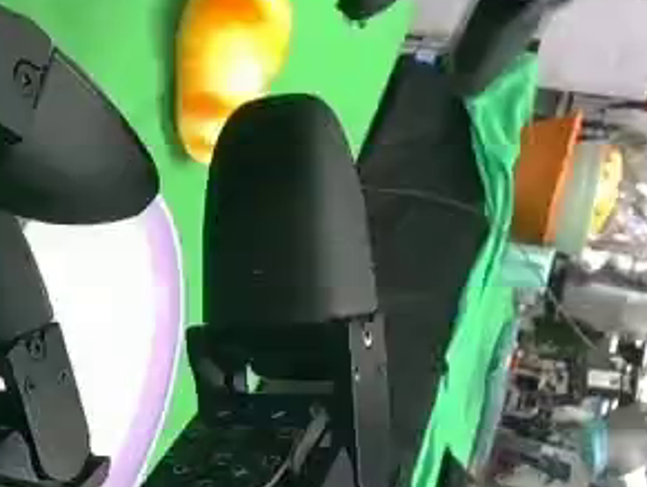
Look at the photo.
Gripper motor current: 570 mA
[request] Give me the depth of pixel (436, 236). [cm]
[reply] 105
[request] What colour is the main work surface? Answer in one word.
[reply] Green
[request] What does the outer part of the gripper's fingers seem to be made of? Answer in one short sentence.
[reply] It seems to be made of black plastic or rubber.
[request] From the camera, how far is pixel (419, 352), in cm?
[reply] 102
[request] Depth estimate for pixel (441, 230), please. [cm]
[reply] 105
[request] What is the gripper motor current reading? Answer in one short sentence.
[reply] The gripper motor current is 570 mA.
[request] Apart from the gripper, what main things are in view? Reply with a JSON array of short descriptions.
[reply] ["shiny yellow-orange rounded item", "white round item with a purple rim", "green cloth", "black material", "orange container", "background clutter"]
[request] Ranking pixel (423, 352) and the roll at (227, 43) by distance from the camera, which comes out farther?
[reply] pixel (423, 352)
